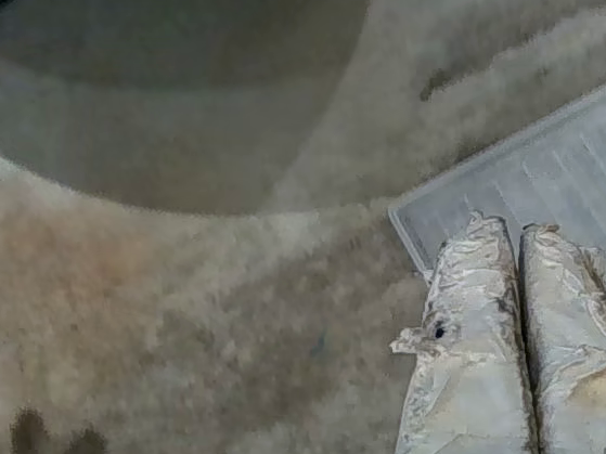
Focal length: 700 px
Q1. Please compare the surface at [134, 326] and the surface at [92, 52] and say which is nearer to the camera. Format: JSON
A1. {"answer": "surface at [134, 326]"}

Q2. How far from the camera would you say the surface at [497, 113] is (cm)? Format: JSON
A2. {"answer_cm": 71.9}

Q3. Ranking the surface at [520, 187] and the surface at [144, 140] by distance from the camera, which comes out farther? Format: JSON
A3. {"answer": "surface at [144, 140]"}

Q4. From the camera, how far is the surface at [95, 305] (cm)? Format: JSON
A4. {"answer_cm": 77.2}

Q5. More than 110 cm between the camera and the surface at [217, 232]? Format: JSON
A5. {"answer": false}

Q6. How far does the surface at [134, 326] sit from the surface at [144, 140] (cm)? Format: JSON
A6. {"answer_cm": 20.8}

